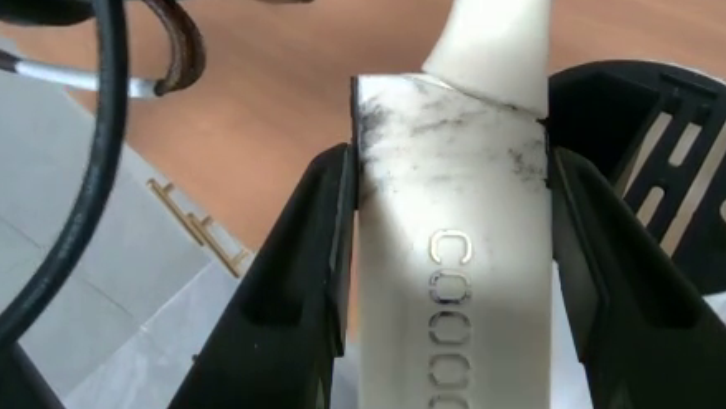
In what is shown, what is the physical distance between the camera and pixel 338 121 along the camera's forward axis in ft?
1.902

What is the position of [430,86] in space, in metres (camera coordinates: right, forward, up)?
(0.015, 0.121, 0.027)

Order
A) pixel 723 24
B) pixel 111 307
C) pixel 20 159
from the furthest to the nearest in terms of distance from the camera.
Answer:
pixel 111 307, pixel 20 159, pixel 723 24

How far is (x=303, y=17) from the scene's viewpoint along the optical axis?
708 millimetres

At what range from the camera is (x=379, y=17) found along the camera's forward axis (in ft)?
2.228

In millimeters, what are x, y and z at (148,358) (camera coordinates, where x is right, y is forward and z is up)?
(-499, 1320, -358)

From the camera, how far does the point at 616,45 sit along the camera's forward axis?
0.563 metres

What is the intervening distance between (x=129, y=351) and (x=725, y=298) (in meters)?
1.389

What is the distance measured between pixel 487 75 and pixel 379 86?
0.025m

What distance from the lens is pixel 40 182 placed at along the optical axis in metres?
0.967

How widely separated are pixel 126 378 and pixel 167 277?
25.5cm

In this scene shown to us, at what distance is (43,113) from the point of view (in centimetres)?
91.5

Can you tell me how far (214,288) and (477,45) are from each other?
4.438ft

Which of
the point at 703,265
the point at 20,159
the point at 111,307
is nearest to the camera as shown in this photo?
the point at 703,265

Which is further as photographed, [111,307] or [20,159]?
[111,307]

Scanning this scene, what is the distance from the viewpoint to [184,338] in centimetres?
135.0

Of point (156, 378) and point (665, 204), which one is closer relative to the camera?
point (665, 204)

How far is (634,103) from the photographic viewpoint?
27.3cm

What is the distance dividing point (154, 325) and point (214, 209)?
947 millimetres

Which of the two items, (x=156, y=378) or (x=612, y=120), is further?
(x=156, y=378)

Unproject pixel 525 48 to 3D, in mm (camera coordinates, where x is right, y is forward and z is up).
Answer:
(37, 119, 36)

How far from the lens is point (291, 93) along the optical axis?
0.624 m

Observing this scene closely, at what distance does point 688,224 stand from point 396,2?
1.798ft
